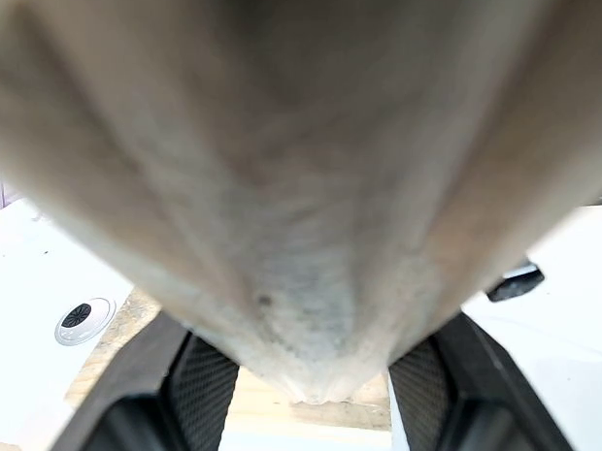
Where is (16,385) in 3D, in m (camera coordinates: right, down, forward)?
(-0.218, 0.123, 0.218)

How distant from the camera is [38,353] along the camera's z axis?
0.781ft

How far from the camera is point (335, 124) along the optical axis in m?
0.044

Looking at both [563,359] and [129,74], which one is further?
[563,359]

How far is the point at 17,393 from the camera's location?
0.214 metres

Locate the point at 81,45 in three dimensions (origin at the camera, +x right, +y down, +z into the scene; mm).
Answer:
(-33, -27, 47)

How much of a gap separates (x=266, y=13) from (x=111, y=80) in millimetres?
25

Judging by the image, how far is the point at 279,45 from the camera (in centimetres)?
4.3

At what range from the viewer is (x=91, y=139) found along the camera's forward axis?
0.050 meters

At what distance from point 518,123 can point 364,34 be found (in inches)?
1.02

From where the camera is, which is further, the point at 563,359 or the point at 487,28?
the point at 563,359

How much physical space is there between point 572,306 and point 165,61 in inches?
11.79

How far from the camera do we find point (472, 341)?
60 millimetres

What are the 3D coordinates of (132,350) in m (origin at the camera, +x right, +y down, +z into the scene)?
(-0.035, 0.026, 0.060)

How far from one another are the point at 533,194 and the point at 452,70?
0.024 m

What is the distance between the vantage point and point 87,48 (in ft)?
0.154

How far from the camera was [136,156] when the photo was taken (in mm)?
50

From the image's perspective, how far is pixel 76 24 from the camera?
4.7cm

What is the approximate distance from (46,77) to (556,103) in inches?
3.07
